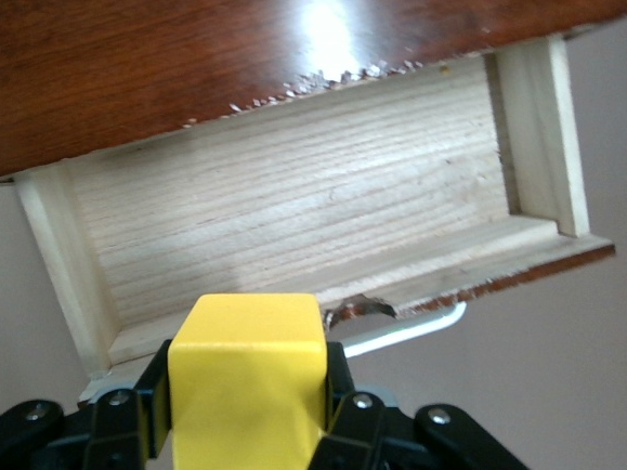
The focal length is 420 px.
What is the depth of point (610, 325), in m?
0.47
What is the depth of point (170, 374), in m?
0.13
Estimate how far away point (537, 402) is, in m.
0.47
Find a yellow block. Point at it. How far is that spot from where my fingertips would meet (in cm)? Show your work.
Where the fingertips would meet: pixel (255, 364), depth ≈ 16.4 cm
Yellow block: pixel (248, 353), depth ≈ 13.3 cm
Ahead = object depth - fingertip depth = 13.3 - 16.4 = -3.1 cm
Right of the fingertips ≈ 0.0 cm
Down from the fingertips ≈ -1.5 cm
Total distance = √(ahead² + right² + down²) = √((-3.1)² + 0.0² + (-1.5)²) = 3.4 cm
